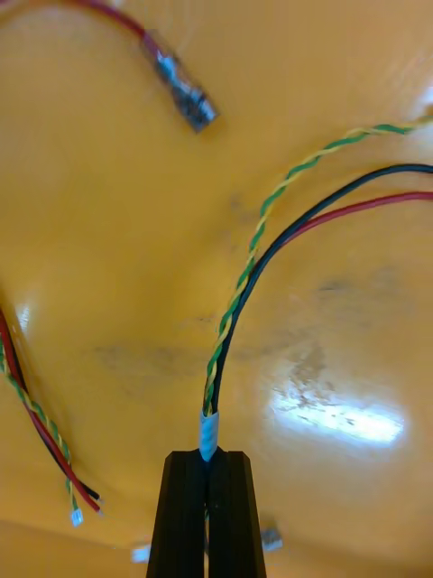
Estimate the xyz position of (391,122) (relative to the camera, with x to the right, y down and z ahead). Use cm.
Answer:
(4.4, -4.0, 8.4)

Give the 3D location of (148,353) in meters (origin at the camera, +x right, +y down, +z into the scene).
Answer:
(-0.019, 0.021, 0.115)

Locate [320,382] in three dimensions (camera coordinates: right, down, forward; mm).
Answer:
(37, 31, 118)

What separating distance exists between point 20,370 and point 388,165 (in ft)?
0.415

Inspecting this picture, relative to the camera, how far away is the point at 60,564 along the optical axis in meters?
0.154

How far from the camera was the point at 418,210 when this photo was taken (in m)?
0.093

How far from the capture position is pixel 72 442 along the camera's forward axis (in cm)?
13.3

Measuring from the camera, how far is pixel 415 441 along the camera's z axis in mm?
129

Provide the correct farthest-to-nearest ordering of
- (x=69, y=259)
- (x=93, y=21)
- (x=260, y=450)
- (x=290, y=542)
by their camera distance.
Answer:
(x=290, y=542)
(x=260, y=450)
(x=69, y=259)
(x=93, y=21)

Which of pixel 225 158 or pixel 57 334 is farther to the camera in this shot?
pixel 57 334

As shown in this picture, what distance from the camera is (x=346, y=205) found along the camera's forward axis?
9.3cm

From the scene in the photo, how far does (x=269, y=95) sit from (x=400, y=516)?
168mm

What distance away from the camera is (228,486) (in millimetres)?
90

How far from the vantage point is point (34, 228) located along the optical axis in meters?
0.098

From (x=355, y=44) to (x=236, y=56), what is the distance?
0.087ft

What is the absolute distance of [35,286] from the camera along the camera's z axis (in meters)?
0.106

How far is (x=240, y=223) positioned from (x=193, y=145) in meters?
0.023

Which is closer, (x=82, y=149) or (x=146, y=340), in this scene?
(x=82, y=149)

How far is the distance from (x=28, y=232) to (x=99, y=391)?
0.189 feet

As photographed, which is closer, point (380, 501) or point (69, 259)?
point (69, 259)

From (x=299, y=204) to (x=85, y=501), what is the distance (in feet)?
0.478

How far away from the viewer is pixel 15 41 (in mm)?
79

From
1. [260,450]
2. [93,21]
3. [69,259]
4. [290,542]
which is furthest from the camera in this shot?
[290,542]
